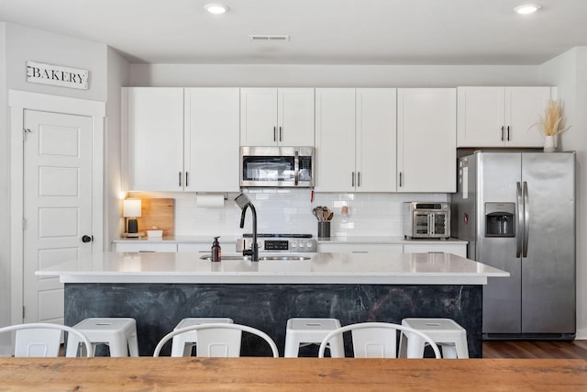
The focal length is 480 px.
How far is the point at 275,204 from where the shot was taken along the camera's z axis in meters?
5.09

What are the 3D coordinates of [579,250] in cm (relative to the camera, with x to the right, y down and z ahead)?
(266, 50, 443)

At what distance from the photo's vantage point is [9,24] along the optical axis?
385cm

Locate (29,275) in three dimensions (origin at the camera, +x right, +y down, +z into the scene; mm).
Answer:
(-2182, 660, 3936)

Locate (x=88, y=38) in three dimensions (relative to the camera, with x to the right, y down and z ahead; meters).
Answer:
(-1.82, -1.40, 4.23)

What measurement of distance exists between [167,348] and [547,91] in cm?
420

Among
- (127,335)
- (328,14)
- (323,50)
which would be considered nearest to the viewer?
(127,335)

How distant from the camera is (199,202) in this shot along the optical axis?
490 cm

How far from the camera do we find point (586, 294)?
172 inches

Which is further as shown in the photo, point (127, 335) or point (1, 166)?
point (1, 166)

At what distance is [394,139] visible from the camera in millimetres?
4738

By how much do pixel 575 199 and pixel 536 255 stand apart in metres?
0.64

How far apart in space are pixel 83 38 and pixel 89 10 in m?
0.71

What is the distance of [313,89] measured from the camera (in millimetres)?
4746

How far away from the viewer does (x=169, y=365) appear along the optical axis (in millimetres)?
1522

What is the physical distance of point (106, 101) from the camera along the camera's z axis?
4.40m

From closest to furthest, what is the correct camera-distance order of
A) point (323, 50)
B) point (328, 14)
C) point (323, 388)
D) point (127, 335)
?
point (323, 388)
point (127, 335)
point (328, 14)
point (323, 50)

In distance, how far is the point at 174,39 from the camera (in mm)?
4266

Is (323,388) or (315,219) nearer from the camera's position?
(323,388)

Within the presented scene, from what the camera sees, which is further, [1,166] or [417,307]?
[1,166]

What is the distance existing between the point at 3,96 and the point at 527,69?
196 inches

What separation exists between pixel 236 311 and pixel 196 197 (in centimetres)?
244

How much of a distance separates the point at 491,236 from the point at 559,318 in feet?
3.07
